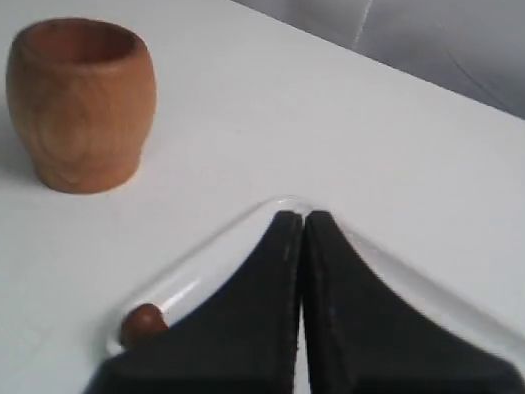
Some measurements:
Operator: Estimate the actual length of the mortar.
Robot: ~138mm.
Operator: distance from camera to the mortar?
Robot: ~335mm.
